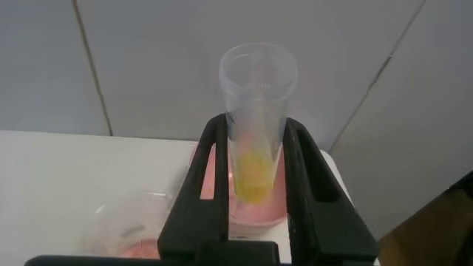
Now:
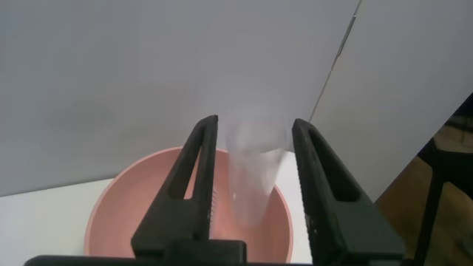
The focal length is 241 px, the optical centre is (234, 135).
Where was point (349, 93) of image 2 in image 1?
[376, 113]
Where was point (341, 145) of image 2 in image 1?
[366, 156]
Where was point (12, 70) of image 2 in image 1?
[158, 65]
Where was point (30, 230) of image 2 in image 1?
[142, 160]
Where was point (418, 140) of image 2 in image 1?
[449, 170]
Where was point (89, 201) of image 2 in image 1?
[174, 151]
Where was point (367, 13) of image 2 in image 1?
[395, 55]
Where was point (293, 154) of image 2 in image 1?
[320, 152]
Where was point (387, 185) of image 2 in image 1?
[413, 207]
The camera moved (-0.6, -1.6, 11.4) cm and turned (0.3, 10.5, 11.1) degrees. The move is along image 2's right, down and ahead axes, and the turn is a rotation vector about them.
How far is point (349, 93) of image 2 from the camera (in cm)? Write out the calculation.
Match in image 1: (376, 113)
Lens distortion: small
With the camera's turn undone = (376, 113) rotated by (-0.3, -10.5, -11.1) degrees = (316, 95)
Parallax in x = 316 - 349 = -33 px
Pixels from centre = 316 - 234 = 82 px
Depth = (focal length * move right - pixels from centre * move ahead) / parallax = (241 * (-0.6) - 82 * 11.4) / (-33) = (-144.6 - 934.8) / (-33) = -1079.4 / (-33) = 32.7 cm
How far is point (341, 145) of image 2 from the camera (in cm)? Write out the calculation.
Match in image 1: (366, 156)
Lens distortion: small
With the camera's turn undone = (366, 156) rotated by (-0.3, -10.5, -11.1) degrees = (315, 136)
Parallax in x = 315 - 341 = -26 px
Pixels from centre = 315 - 234 = 81 px
Depth = (focal length * move right - pixels from centre * move ahead) / parallax = (241 * (-0.6) - 81 * 11.4) / (-26) = (-144.6 - 923.4) / (-26) = -1068 / (-26) = 41.1 cm
